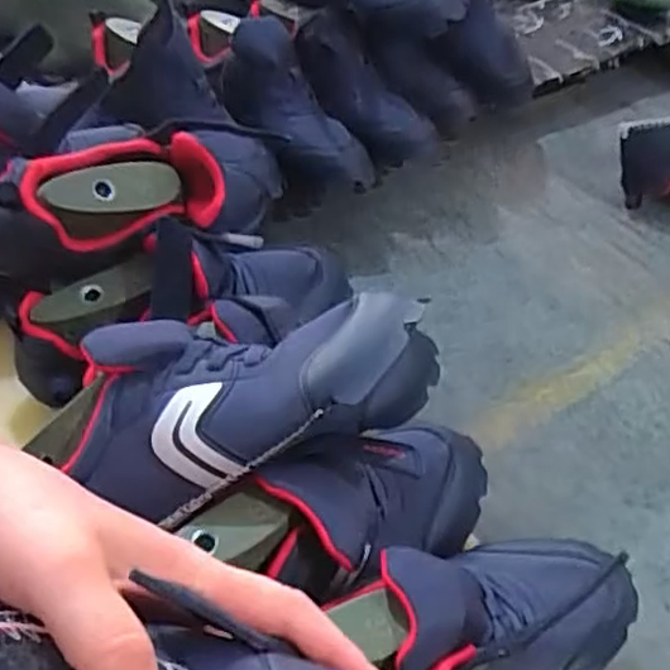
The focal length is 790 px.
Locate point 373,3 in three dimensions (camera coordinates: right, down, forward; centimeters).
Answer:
(3.8, -33.0, 80.2)

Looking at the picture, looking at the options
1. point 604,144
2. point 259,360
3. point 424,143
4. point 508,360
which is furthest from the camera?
point 604,144

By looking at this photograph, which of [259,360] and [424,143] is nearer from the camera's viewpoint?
[259,360]

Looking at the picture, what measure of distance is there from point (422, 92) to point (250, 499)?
596mm

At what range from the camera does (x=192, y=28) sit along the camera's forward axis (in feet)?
2.76

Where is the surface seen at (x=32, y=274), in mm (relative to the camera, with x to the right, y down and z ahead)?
(-209, -41, 545)

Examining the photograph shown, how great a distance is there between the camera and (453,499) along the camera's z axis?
0.51 meters

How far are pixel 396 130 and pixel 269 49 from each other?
14.7 cm

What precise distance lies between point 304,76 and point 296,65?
0.02 metres

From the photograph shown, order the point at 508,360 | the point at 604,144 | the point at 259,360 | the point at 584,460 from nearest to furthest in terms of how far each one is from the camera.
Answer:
1. the point at 259,360
2. the point at 584,460
3. the point at 508,360
4. the point at 604,144

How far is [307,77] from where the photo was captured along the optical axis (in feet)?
2.57

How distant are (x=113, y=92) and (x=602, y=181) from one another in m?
0.53

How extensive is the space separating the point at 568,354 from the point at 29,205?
471 millimetres

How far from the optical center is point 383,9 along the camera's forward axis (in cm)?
78.1

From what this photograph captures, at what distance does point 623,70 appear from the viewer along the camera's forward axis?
3.444 feet

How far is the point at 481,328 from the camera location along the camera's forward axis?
74.1 cm

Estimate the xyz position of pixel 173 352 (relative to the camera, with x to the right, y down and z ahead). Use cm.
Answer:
(-8.9, 0.9, 43.8)

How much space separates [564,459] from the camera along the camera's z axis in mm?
641

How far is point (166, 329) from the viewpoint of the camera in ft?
1.49

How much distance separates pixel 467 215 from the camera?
0.87 metres

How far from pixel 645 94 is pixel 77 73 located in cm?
71.3

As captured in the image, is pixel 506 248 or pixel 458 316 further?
pixel 506 248

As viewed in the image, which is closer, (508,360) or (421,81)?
(508,360)
